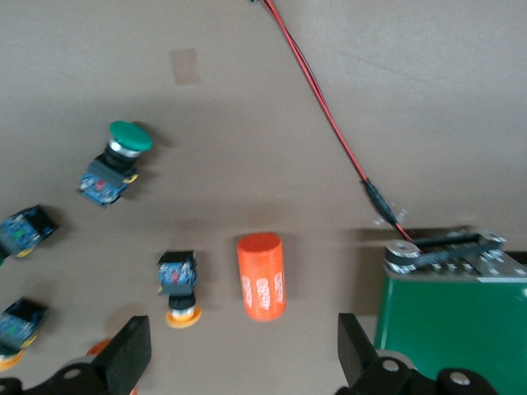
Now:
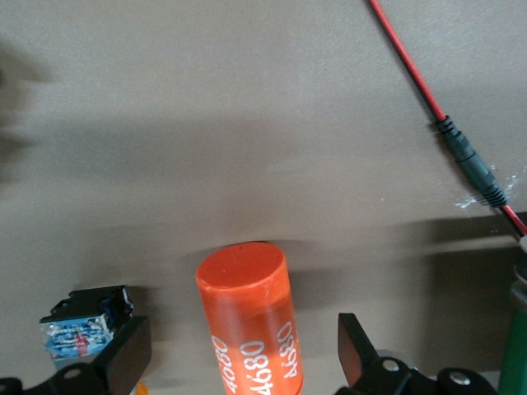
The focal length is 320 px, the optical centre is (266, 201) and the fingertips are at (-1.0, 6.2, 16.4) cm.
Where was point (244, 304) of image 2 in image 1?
[260, 261]
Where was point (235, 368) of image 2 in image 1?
[252, 292]
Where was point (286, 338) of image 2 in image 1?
[279, 282]
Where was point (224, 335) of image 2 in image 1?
[249, 275]
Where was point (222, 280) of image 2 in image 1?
[250, 249]
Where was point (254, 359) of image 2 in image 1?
[262, 289]
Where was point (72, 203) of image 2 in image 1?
[174, 205]
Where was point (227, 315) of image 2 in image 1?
[251, 265]
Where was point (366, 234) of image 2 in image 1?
[324, 233]
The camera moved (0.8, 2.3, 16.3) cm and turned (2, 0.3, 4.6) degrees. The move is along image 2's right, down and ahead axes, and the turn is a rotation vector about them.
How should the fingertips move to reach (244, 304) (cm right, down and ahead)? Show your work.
Match in image 1: (260, 261)
Lens distortion: small
Corrected for the turn = (260, 261) rotated by (-2, -0.3, -4.6) degrees = (264, 273)
Disparity in y = 273 - 304 = -31 px
Pixels from centre = 273 - 201 = 72 px
Depth = (focal length · move down - pixels from centre · move ahead) / disparity = (320 · 2.3 - 72 · 16.3) / (-31) = (736 - 1173.6) / (-31) = -437.6 / (-31) = 14.1 cm
Right of the camera = (x - centre x) · depth / focal length = (244 - 266) · 14.1 / 320 = -1.0 cm
Down from the camera = (y - centre y) · depth / focal length = (304 - 201) · 14.1 / 320 = 4.5 cm
Offset = (right, down, depth) - fingertips = (-1.0, 4.5, 14.1) - (-1.0, 6.2, 16.4) = (0.0, -1.7, -2.3) cm
Between the fingers? no
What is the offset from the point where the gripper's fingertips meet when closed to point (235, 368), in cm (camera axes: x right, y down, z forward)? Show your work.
Match in image 1: (252, 292)
Lens distortion: small
Corrected for the turn = (252, 292) rotated by (-2, -0.3, -4.6) degrees = (258, 305)
Disparity in y = 305 - 368 = -63 px
Pixels from centre = 305 - 201 = 104 px
Depth = (focal length · move down - pixels from centre · move ahead) / disparity = (320 · 2.3 - 104 · 16.3) / (-63) = (736 - 1695.2) / (-63) = -959.2 / (-63) = 15.2 cm
Right of the camera = (x - centre x) · depth / focal length = (235 - 266) · 15.2 / 320 = -1.5 cm
Down from the camera = (y - centre y) · depth / focal length = (368 - 201) · 15.2 / 320 = 7.9 cm
Offset = (right, down, depth) - fingertips = (-1.5, 7.9, 15.2) - (-1.0, 6.2, 16.4) = (-0.5, 1.7, -1.2) cm
Between the fingers? maybe
